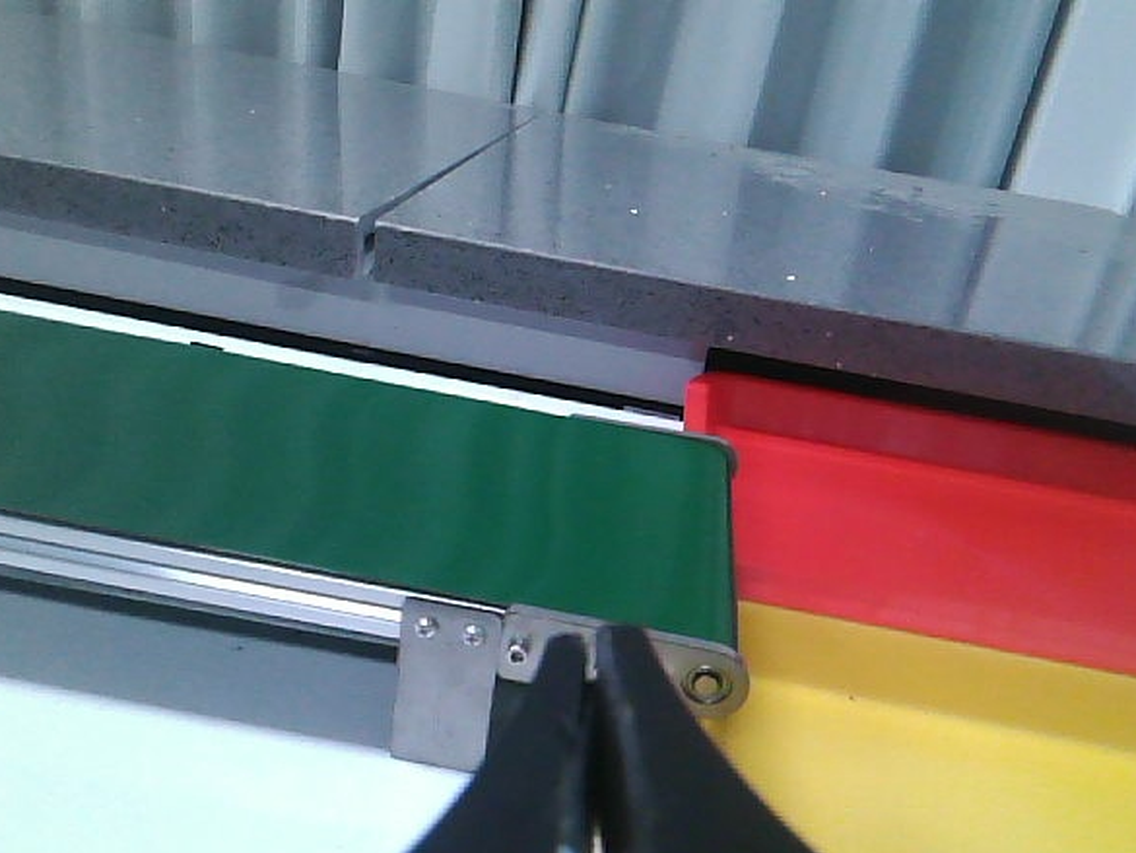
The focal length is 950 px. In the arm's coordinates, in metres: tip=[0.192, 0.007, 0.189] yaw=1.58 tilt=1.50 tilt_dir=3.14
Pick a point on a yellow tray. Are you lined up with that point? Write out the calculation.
Yellow tray: pixel (909, 799)
Spot straight below the gripper: below the image
Error right in the image ~ 0.134 m
Error up in the image ~ 0.175 m
Image right, in the arm's axes = (cos(yaw), sin(yaw)) = (cos(1.58), sin(1.58)) = (-0.009, 1.000)
Image up, in the arm's axes = (-sin(yaw), cos(yaw)) = (-1.000, -0.009)
Move = error right * image right + error up * image up = 0.134 * (-0.009, 1.000) + 0.175 * (-1.000, -0.009) = (-0.176, 0.132) m
Target = tip + move = (0.192, 0.007) + (-0.176, 0.132) = (0.016, 0.139) m
Distance to move = sqrt((-0.176)**2 + 0.132**2) = 0.220 m
Lined up (within 0.02 m)? 0.220 >= 0.02, so no
